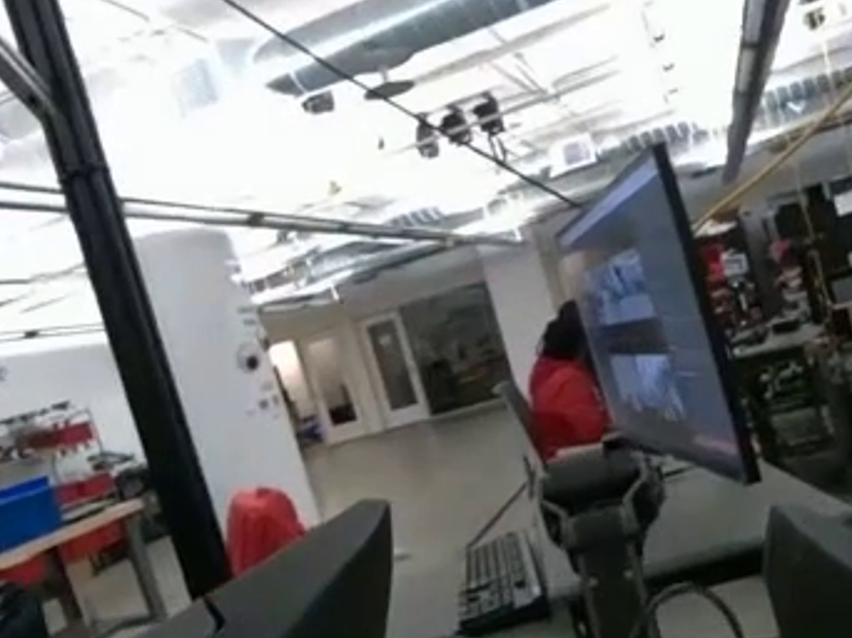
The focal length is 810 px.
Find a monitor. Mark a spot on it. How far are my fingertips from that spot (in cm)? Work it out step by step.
Where the fingertips would meet: pixel (581, 534), depth ≈ 10.9 cm
Monitor: pixel (629, 247), depth ≈ 117.1 cm
Forward = object depth − fingertip depth = 117.1 − 10.9 = 106.2 cm
Right of the fingertips ≈ 17.1 cm
Down from the fingertips ≈ -23.4 cm
Total distance = √(forward² + right² + down²) = √(106.2² + 17.1² + (-23.4)²) = 110.1 cm
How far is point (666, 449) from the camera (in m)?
1.306
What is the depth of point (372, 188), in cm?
524.8
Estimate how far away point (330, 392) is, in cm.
530.6
